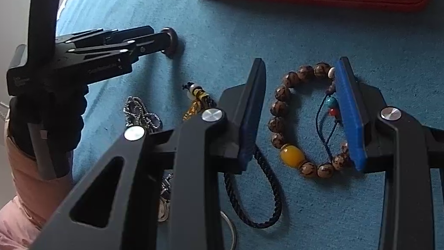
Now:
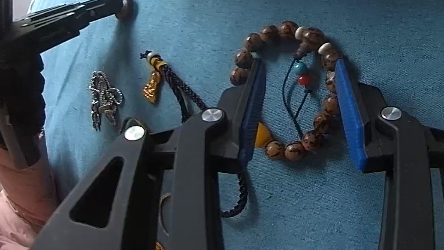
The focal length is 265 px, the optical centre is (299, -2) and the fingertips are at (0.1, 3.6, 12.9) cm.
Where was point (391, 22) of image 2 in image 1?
[407, 64]
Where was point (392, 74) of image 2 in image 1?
[408, 107]
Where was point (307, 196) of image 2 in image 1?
[334, 209]
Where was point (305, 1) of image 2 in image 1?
[335, 45]
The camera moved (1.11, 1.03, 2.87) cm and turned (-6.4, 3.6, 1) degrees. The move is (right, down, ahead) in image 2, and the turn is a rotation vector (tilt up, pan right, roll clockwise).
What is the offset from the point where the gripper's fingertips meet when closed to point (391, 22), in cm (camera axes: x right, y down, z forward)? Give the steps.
In image 1: (407, 64)
Lens distortion: too large to triangulate
Depth ≈ 14.0 cm
Right of the camera ≈ 5.1 cm
Down from the camera ≈ 1.3 cm
Offset = (right, down, depth) - fingertips = (5.1, 1.3, 14.0) - (0.1, 3.6, 12.9) = (5.0, -2.3, 1.1) cm
Between the fingers? no
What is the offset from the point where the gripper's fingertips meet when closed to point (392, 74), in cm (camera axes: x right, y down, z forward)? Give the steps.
In image 1: (408, 107)
Lens distortion: too large to triangulate
Depth ≈ 12.7 cm
Right of the camera ≈ 4.8 cm
Down from the camera ≈ 3.9 cm
Offset = (right, down, depth) - fingertips = (4.8, 3.9, 12.7) - (0.1, 3.6, 12.9) = (4.7, 0.3, -0.2) cm
Between the fingers? maybe
